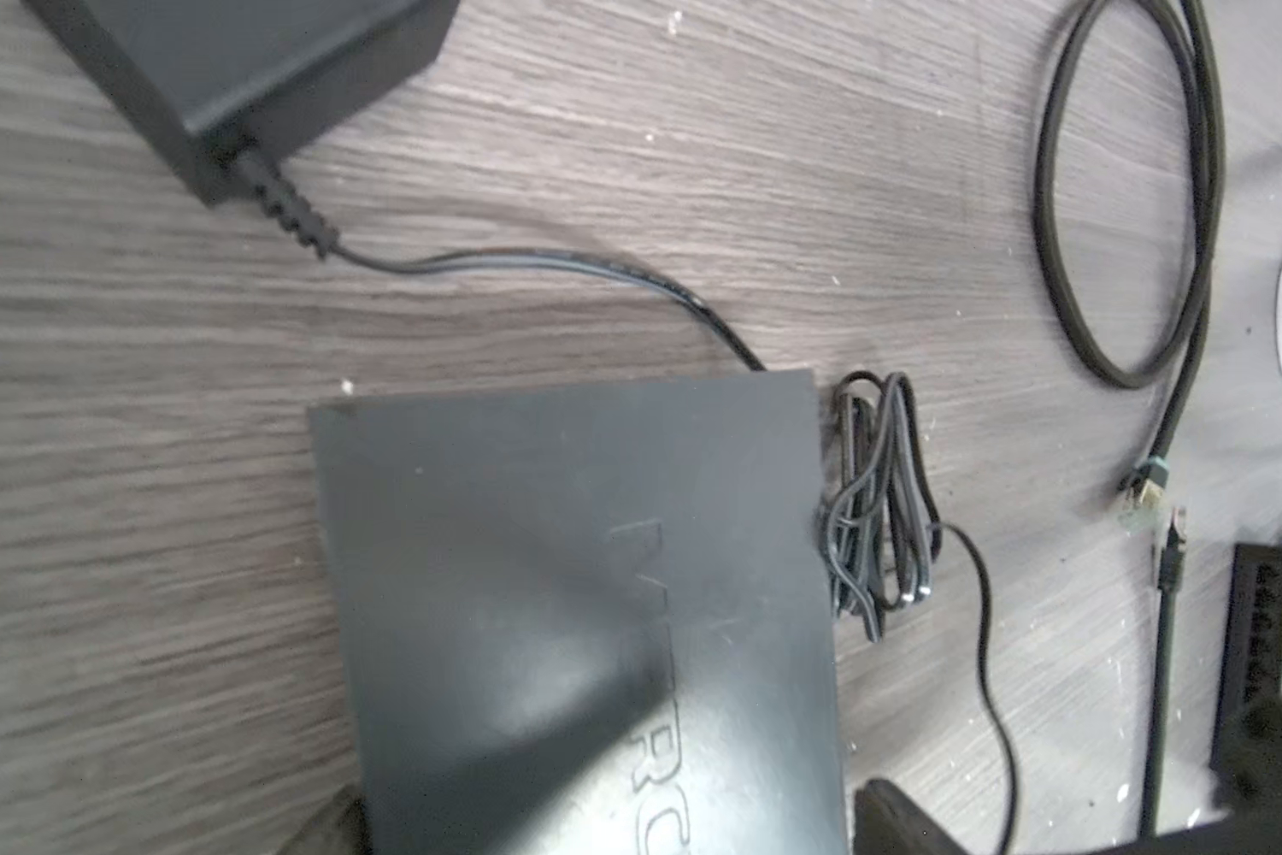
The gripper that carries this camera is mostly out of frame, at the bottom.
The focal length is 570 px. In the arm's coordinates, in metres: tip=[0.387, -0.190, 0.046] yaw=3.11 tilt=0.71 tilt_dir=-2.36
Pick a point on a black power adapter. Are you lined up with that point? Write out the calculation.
Black power adapter: at (225, 76)
Going straight down, the gripper lands at: (586, 803)
Offset right in the image ≈ -0.054 m
Offset up in the image ≈ 0.097 m
Image right, in the arm's axes = (cos(yaw), sin(yaw)) = (cos(3.11), sin(3.11)) = (-1.000, 0.032)
Image up, in the arm's axes = (-sin(yaw), cos(yaw)) = (-0.032, -1.000)
Move = offset right * image right + offset up * image up = -0.054 * (-1.000, 0.032) + 0.097 * (-0.032, -1.000) = (0.051, -0.099) m
Target = tip + move = (0.387, -0.190) + (0.051, -0.099) = (0.438, -0.289) m
Length of the move = sqrt(0.051^2 + (-0.099)^2) = 0.111 m
Lined up (within 0.02 m)? 0.111 >= 0.02, so no
